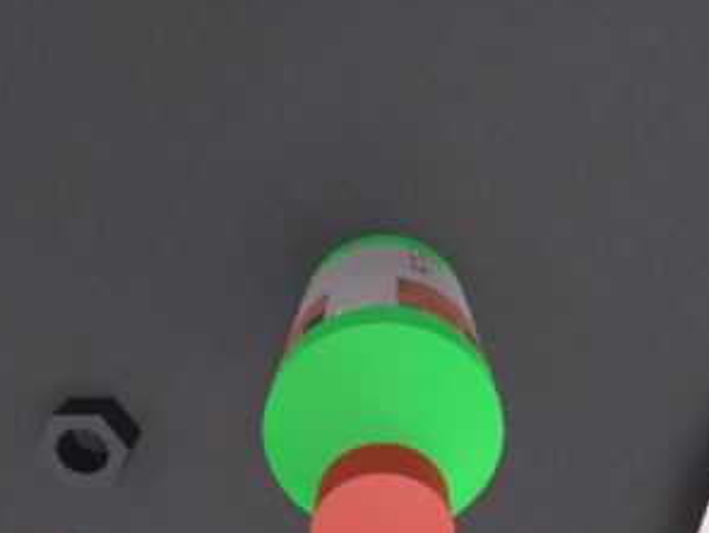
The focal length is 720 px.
The depth of the bottle @ (383, 414) is one hundred sixty millimetres.
The nut @ (75, 454) sits two hundred ninety-six millimetres from the camera.
From the viewpoint, the point at (666, 87) is farther than the point at (371, 514) by approximately one hundred fifteen millimetres.
Taking depth into account, the point at (371, 514) and the bottle @ (383, 414) are twenty-five millimetres apart.
The depth at the point at (640, 272) is two hundred seventy-four millimetres.
